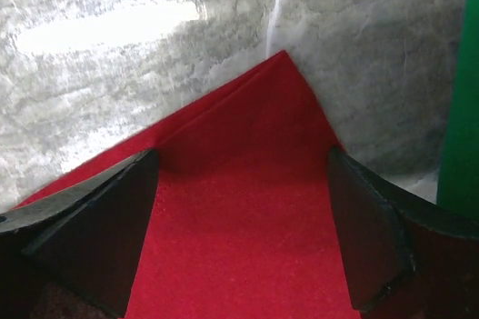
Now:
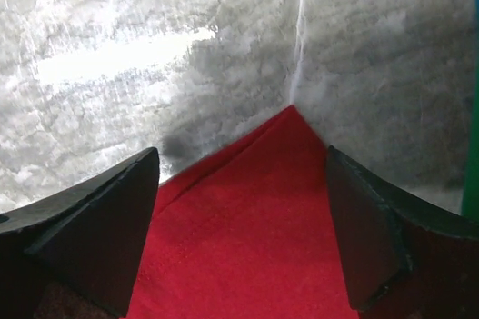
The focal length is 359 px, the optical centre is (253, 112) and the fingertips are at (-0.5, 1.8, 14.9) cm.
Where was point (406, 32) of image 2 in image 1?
out of view
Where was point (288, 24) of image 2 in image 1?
out of view
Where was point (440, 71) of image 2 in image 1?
[426, 11]
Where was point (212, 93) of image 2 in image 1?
[183, 32]
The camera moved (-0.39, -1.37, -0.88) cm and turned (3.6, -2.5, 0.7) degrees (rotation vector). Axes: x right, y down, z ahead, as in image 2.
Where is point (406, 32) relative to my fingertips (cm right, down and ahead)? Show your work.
In image 1: out of view, so can't triangulate
Depth ≈ 13.4 cm
Right of the camera = (x - centre x) * depth / focal length = (406 - 253) * 13.4 / 359 = 5.7 cm
Down from the camera = (y - centre y) * depth / focal length = (32 - 112) * 13.4 / 359 = -3.0 cm
From the fingertips = (right, down, depth) - fingertips = (5.7, -3.0, 13.4) - (-0.5, 1.8, 14.9) = (6.2, -4.8, -1.5) cm
Is that point where the fingertips would close? no
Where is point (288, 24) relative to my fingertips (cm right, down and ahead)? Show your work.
In image 1: out of view, so can't triangulate
Depth ≈ 13.7 cm
Right of the camera = (x - centre x) * depth / focal length = (288 - 253) * 13.7 / 359 = 1.3 cm
Down from the camera = (y - centre y) * depth / focal length = (24 - 112) * 13.7 / 359 = -3.4 cm
From the fingertips = (right, down, depth) - fingertips = (1.3, -3.4, 13.7) - (-0.5, 1.8, 14.9) = (1.8, -5.2, -1.2) cm
Is that point where the fingertips would close? no
